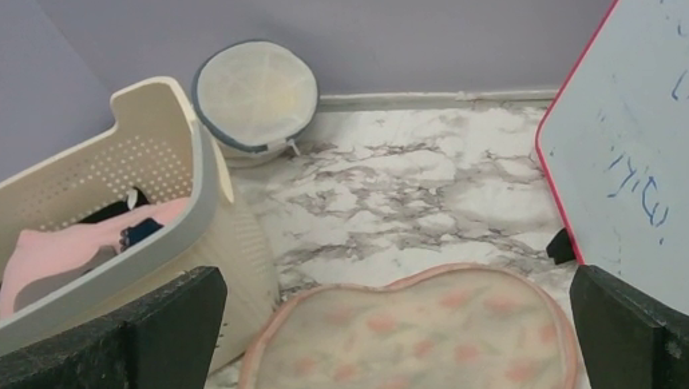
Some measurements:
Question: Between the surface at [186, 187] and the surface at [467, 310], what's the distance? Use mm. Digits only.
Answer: 376

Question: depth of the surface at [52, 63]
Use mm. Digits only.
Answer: 969

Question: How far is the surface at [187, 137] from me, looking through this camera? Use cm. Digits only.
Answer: 68.2

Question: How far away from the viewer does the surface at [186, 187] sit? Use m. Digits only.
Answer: 0.730

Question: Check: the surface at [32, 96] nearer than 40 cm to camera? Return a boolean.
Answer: False

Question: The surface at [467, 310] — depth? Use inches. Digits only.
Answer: 21.5

